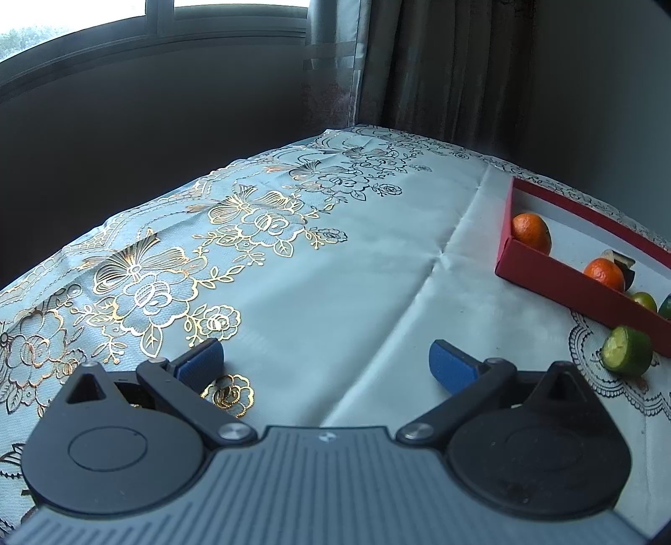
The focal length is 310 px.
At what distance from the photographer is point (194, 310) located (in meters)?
0.175

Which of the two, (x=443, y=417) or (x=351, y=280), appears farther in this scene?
(x=351, y=280)

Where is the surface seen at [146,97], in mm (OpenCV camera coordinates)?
(-404, -377, 540)

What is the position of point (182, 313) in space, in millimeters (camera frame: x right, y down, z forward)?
(-87, 28, 172)

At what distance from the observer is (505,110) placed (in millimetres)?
965

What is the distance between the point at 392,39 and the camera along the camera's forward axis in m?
0.555

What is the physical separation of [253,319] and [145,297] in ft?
0.251

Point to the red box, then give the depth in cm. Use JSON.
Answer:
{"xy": [545, 268], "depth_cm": 19.0}

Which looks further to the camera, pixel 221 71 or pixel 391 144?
pixel 221 71

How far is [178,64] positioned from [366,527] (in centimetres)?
78.3

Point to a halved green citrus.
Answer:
(627,350)

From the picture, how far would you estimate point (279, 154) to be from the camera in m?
0.422

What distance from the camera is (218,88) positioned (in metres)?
0.615

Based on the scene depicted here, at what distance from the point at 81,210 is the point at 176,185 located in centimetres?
25.8

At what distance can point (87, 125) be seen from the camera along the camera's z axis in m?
0.488

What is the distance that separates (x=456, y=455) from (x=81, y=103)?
31.44 inches

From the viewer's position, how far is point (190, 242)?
0.233 meters

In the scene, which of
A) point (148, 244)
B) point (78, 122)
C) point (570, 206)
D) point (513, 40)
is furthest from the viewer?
point (513, 40)

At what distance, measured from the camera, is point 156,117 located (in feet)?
1.888

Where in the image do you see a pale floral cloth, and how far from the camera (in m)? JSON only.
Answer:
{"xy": [294, 273], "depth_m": 0.211}
